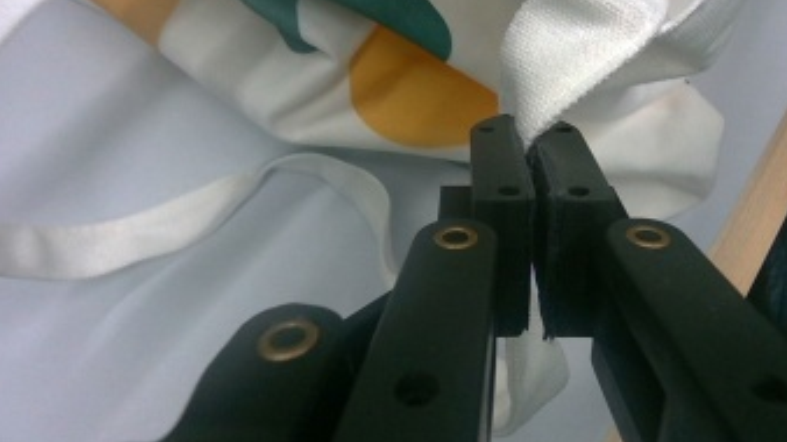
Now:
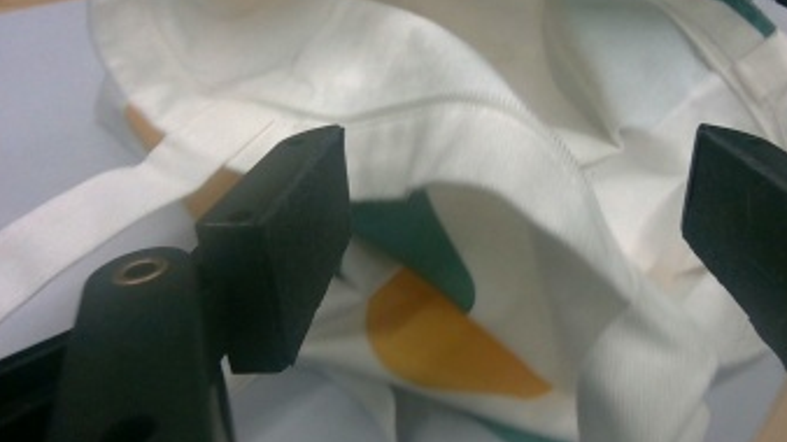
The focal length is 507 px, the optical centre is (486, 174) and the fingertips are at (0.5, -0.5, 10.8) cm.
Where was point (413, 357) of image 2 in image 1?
[407, 120]
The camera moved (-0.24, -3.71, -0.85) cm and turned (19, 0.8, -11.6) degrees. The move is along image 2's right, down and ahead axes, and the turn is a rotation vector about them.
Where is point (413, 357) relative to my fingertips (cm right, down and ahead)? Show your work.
In image 1: (407, 120)
Lens distortion: small
Without the rotation = (407, 120) rotated by (-19, -0.8, 11.6) degrees = (394, 273)
Parallax in y = 273 - 357 = -84 px
Pixels from centre = 273 - 174 = 99 px
Depth = (focal length * move down - pixels from centre * move ahead) / parallax = (507 * (-3.71) - 99 * (-0.85)) / (-84) = (-1880.97 - (-84.15)) / (-84) = -1796.82 / (-84) = 21.4 cm
Right of the camera = (x - centre x) * depth / focal length = (413 - 486) * 21.4 / 507 = -3.1 cm
Down from the camera = (y - centre y) * depth / focal length = (357 - 174) * 21.4 / 507 = 7.7 cm
Offset = (right, down, depth) - fingertips = (-3.1, 7.7, 21.4) - (0.5, -0.5, 10.8) = (-3.6, 8.2, 10.6) cm
Between the fingers? no
